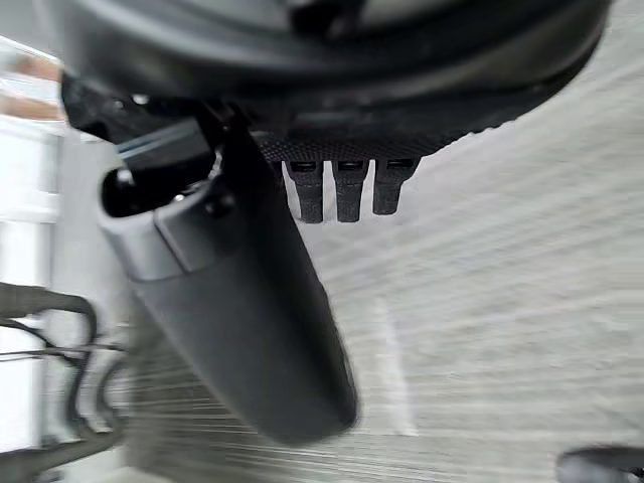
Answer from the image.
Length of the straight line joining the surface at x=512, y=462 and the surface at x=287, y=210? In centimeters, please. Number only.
68.6
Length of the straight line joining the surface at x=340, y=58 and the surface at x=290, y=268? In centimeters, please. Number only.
3.6
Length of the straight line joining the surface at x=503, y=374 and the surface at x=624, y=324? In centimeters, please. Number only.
19.5
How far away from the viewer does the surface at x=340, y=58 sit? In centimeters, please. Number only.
4.3
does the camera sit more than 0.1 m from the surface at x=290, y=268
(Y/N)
N.
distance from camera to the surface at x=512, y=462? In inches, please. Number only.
20.7
